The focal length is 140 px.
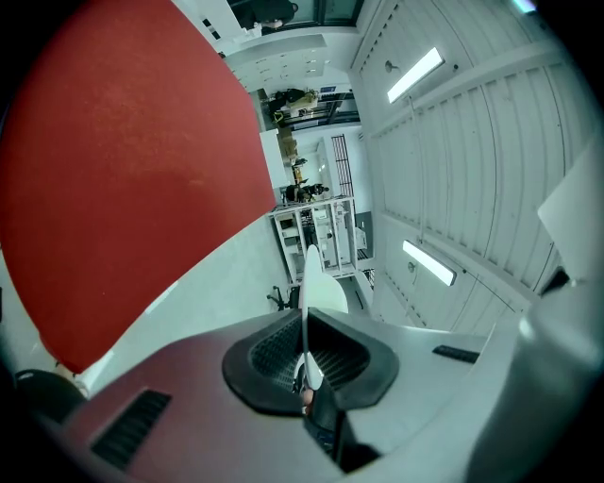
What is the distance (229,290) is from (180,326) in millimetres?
661

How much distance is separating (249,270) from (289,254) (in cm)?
174.1

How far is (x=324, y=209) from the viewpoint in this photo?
3.146m

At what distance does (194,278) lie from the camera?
95.5 centimetres

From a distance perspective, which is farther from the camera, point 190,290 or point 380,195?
point 380,195

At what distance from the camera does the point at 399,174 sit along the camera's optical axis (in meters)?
2.454

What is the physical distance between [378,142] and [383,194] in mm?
1300

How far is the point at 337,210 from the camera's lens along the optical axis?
3.128m

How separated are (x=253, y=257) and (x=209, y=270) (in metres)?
0.912

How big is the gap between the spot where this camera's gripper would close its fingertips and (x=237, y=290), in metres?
1.646

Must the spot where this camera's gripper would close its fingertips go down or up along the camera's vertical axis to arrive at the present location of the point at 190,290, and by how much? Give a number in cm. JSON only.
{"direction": "down", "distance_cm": 31.4}

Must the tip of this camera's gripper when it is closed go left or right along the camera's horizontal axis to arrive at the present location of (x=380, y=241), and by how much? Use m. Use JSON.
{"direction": "right", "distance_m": 2.207}

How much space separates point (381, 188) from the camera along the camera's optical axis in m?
3.229

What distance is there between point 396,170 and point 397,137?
682mm

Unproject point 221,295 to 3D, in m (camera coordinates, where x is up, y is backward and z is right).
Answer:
(-0.522, -1.221, -0.765)

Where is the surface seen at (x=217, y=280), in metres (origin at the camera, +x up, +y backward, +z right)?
(-0.371, -1.216, -0.789)

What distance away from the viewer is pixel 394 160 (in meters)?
2.458

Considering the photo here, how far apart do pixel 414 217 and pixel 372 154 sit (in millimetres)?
1866

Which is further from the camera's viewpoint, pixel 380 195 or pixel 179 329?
pixel 380 195

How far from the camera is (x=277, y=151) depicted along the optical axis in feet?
2.653

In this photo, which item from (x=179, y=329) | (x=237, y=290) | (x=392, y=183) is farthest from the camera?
(x=392, y=183)

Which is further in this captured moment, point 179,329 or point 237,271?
point 237,271

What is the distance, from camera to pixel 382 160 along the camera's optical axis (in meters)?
2.895

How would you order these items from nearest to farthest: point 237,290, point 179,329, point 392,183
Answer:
1. point 179,329
2. point 237,290
3. point 392,183

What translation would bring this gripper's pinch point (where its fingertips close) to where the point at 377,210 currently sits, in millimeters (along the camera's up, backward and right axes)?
(863, -3321, 1990)

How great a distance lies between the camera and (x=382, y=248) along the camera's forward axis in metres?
3.674

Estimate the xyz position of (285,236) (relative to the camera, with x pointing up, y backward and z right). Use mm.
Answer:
(126, -3333, -361)
